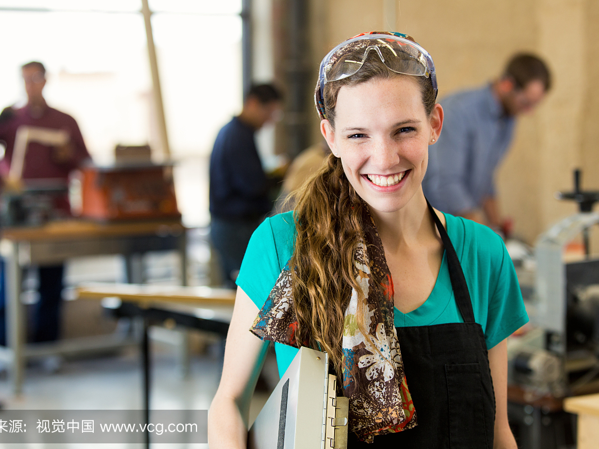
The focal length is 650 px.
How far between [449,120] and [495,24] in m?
2.46

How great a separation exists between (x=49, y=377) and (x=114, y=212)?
113 centimetres

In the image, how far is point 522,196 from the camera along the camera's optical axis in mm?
5390

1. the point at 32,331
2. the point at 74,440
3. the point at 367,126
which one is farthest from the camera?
the point at 32,331

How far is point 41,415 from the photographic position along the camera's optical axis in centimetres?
339

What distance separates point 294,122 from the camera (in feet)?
20.9

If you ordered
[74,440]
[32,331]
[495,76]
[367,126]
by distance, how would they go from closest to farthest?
1. [367,126]
2. [74,440]
3. [32,331]
4. [495,76]

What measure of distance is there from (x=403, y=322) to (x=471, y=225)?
269mm

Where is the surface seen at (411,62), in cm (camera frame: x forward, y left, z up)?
(102, -18, 25)

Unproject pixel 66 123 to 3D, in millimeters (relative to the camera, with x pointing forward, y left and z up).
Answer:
(4681, 1695, 737)

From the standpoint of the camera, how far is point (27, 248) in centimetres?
385

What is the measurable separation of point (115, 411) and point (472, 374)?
9.26 feet

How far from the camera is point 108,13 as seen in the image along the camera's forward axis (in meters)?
5.54

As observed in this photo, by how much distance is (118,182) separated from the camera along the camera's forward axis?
167 inches

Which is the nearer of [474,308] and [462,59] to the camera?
[474,308]

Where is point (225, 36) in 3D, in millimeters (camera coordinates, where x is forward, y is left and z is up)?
(6248, 717, 1815)

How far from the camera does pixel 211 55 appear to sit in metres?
6.23

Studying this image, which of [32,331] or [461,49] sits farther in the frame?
[461,49]

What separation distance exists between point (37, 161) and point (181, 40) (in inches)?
82.2

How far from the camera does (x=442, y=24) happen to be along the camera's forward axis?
580cm

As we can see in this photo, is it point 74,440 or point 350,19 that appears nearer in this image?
point 74,440

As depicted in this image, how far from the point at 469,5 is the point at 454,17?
15cm

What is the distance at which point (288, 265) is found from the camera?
1038mm
